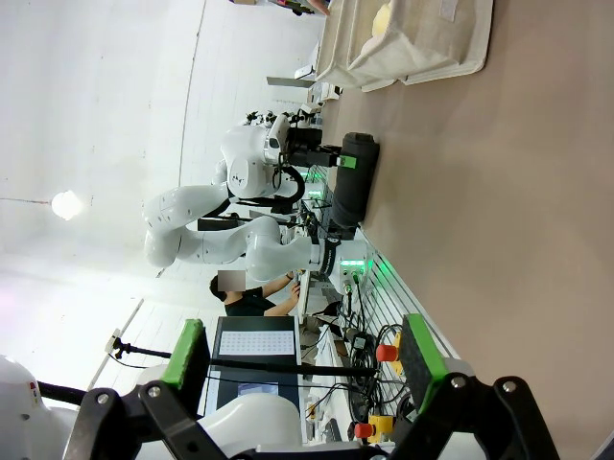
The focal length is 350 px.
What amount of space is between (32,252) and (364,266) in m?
4.989

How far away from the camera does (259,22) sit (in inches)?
155.82

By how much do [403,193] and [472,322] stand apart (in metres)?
0.292

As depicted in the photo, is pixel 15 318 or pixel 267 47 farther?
pixel 267 47

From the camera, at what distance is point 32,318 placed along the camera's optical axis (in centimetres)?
296.5

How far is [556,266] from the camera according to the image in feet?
0.748

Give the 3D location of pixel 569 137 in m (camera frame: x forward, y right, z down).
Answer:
(0.221, 0.215, -0.082)

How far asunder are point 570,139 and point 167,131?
15.285 ft

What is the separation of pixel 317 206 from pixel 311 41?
312.7cm

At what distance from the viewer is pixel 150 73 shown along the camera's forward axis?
3.850 m

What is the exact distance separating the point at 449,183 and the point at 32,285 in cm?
476.9

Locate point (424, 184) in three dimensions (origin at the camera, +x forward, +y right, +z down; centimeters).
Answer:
(49.7, 17.4, -7.8)

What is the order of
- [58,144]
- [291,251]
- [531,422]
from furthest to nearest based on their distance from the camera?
[58,144] → [291,251] → [531,422]

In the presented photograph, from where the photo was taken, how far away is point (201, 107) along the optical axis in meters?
4.223

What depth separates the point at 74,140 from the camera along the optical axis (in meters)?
3.869

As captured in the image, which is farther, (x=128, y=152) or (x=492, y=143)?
(x=128, y=152)

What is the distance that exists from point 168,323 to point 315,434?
2.990m

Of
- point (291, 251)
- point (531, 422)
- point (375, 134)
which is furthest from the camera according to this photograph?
point (291, 251)

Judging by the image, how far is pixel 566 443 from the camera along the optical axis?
0.559ft

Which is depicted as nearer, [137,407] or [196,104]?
[137,407]

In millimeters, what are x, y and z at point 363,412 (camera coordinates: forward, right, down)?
(915, 161, 510)

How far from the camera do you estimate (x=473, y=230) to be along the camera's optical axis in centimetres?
36.0

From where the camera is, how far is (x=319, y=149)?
2.480ft
